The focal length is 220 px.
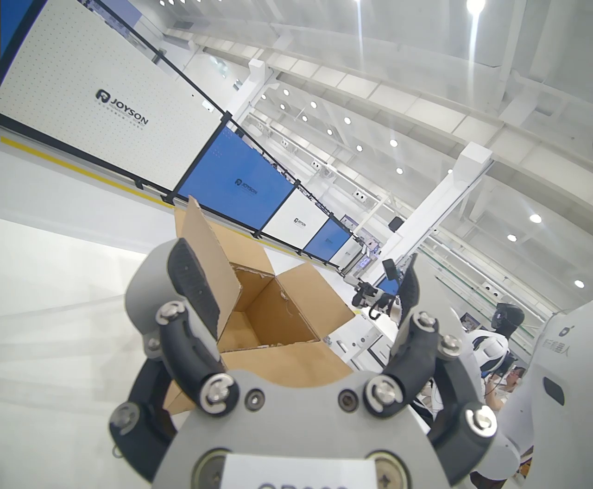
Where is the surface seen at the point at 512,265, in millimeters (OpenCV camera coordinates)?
(8299, 819, 8304)

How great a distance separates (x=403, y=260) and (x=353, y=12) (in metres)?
8.17

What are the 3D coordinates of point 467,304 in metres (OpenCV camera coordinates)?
(6.692, 2.402, 8.733)

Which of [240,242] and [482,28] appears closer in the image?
[240,242]

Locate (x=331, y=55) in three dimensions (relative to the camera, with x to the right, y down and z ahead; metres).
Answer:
(1.087, -6.994, 7.846)

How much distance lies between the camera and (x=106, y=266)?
46.6 centimetres

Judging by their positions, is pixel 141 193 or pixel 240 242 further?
pixel 141 193

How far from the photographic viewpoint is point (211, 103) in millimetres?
2128

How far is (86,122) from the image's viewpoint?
165.5cm

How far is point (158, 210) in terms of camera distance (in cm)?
220.1

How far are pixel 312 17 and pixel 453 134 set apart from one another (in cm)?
615.4

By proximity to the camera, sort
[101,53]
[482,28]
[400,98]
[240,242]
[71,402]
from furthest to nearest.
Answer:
[400,98] > [482,28] > [101,53] > [240,242] > [71,402]

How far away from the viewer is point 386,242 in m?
8.79

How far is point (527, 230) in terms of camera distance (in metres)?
7.51

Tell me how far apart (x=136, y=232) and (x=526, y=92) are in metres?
9.97

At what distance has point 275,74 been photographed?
27.989 feet

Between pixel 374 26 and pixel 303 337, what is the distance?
9.30 metres

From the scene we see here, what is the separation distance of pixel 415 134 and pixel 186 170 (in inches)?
340.41

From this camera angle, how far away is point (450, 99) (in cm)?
682.4

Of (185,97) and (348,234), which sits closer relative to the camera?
(185,97)

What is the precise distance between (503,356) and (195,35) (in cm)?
1217.2

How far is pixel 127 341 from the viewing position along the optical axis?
1.251ft

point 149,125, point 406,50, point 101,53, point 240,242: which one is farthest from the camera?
point 406,50
